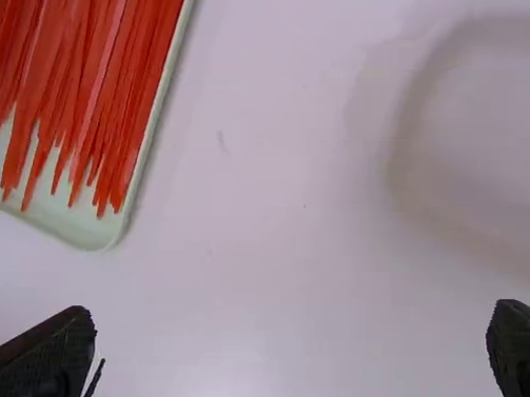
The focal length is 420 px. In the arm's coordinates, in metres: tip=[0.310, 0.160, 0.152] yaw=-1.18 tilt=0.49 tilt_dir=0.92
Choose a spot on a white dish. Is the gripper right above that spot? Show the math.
White dish: pixel (521, 151)
Where the gripper would land: (366, 217)
Gap right in the picture ≈ 0.092 m
Gap up in the picture ≈ 0.043 m
Picture right, in the arm's axes = (cos(yaw), sin(yaw)) = (cos(-1.18), sin(-1.18)) = (0.381, -0.925)
Picture up, in the arm's axes = (-sin(yaw), cos(yaw)) = (0.925, 0.381)
Move = gap right × picture right + gap up × picture up = 0.092 × (0.381, -0.925) + 0.043 × (0.925, 0.381) = (0.075, -0.069) m
Target = tip + move = (0.310, 0.160) + (0.075, -0.069) = (0.385, 0.091) m
Distance to move = √(0.075² + (-0.069)²) = 0.102 m
Lined up (within 0.02 m)? 0.102 ≥ 0.02, so no
